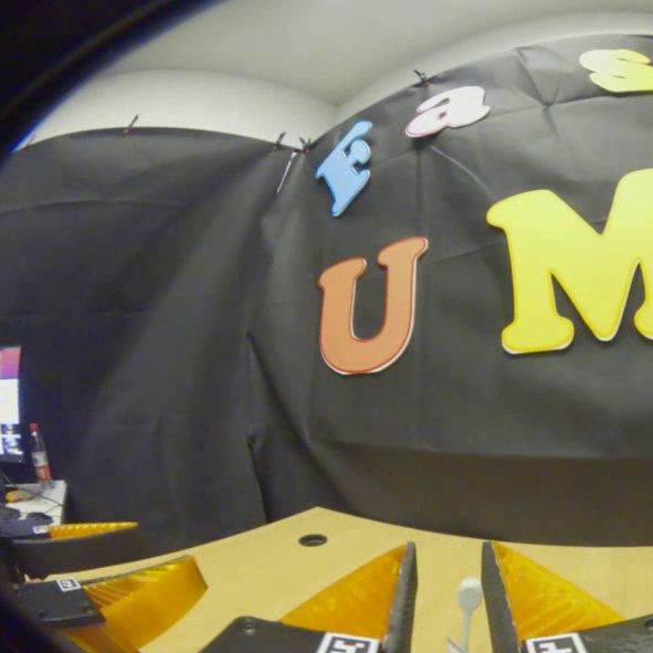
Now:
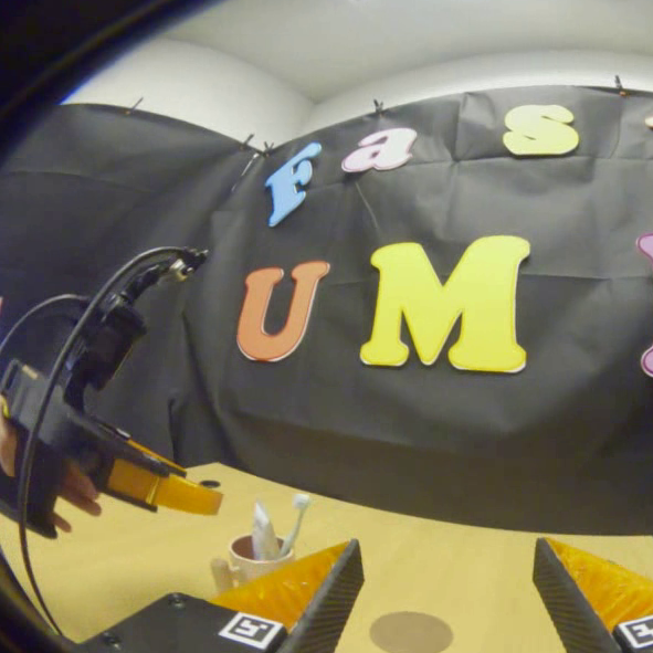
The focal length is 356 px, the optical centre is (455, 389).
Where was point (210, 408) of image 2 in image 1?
[300, 443]
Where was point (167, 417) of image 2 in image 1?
[249, 459]
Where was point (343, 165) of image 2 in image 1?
[407, 132]
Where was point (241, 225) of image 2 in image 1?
[298, 224]
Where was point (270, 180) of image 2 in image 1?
[320, 170]
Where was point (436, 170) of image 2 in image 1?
[529, 116]
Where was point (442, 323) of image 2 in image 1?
[615, 280]
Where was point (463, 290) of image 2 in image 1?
[630, 235]
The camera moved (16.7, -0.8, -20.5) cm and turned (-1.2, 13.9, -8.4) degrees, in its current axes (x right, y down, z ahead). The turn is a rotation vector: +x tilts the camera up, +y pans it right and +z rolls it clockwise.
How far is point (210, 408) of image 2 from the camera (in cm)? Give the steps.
Same point in image 1: (300, 443)
Lens distortion: too large to triangulate
Depth ≈ 87.0 cm
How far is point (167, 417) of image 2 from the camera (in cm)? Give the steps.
Same point in image 1: (249, 459)
Lens distortion: too large to triangulate
Depth ≈ 87.6 cm
